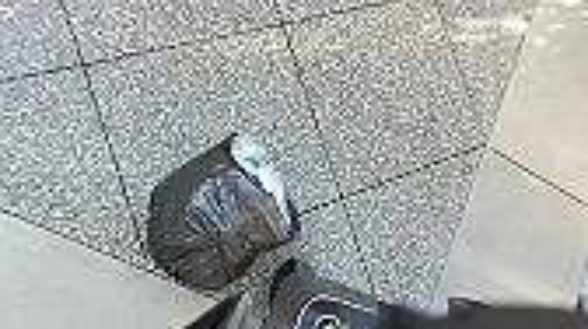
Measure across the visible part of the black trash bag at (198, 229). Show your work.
True size ≈ 35.7 cm
Edge pixels: (154, 259), (279, 175)
Apparent size = √((279 - 154)² + (259 - 175)²) = 151 px
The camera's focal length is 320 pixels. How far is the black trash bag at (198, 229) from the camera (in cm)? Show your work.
Depth = focal length × true size / apparent size = 320 × 35.7 / 151 = 75.7 cm
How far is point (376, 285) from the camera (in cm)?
92.7
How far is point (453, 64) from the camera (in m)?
1.157
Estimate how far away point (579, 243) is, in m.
1.160
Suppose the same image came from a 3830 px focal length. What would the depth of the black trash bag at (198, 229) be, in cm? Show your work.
Depth = focal length × true size / apparent size = 3830 × 35.7 / 151 = 905.5 cm
